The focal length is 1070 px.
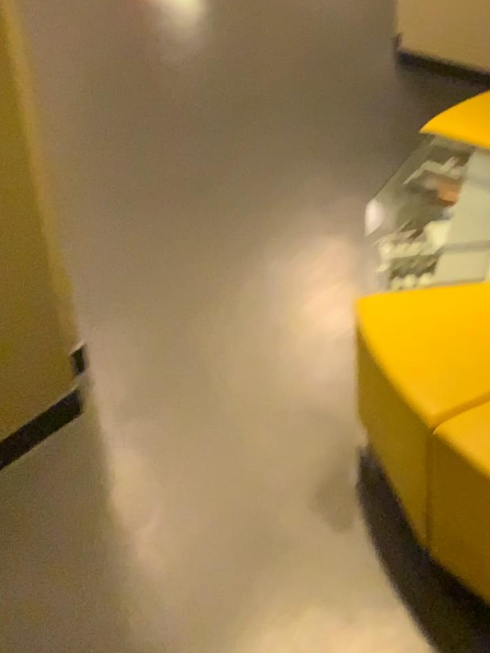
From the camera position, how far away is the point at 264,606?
269 centimetres

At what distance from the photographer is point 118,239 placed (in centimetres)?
408

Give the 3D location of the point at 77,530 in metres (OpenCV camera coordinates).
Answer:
(-0.44, 0.53, 2.93)

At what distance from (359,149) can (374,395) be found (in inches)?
83.0

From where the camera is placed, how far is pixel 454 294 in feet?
9.06

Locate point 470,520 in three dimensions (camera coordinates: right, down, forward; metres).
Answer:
(0.49, 0.42, 2.37)

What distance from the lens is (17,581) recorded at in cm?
281

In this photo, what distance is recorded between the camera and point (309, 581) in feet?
8.99

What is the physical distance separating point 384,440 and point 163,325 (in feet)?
3.81

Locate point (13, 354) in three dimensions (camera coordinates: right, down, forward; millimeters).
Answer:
(-632, 75, 2993)

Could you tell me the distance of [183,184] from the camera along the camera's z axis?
14.4 feet

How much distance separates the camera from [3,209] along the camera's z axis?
277cm

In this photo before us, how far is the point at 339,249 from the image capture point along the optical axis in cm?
393

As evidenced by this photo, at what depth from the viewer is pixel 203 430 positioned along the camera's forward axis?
3.21 meters
